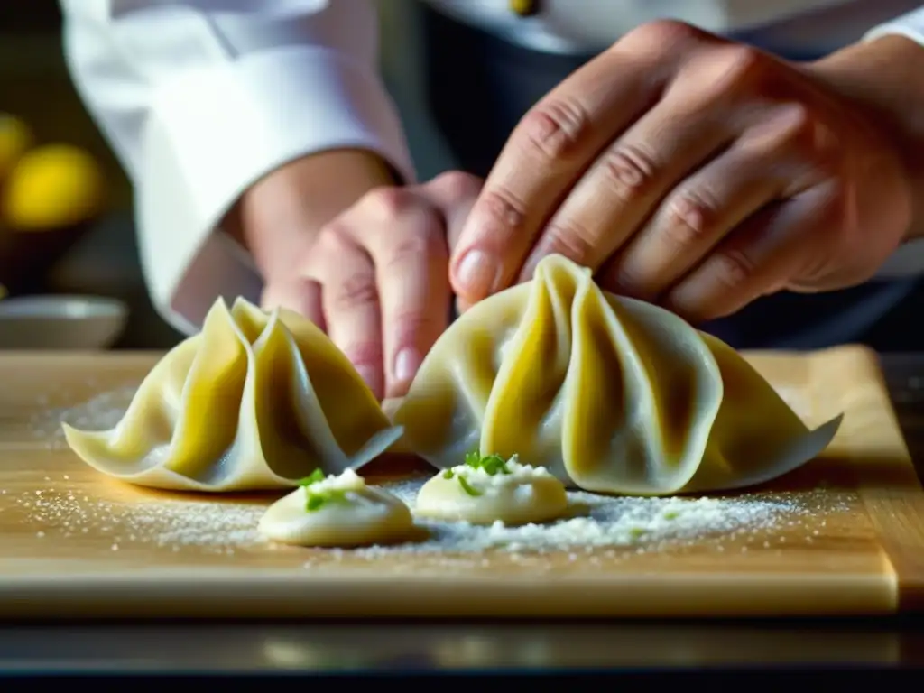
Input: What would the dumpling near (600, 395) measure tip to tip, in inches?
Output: 4.3 in.
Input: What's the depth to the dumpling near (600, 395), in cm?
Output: 53.6 cm.
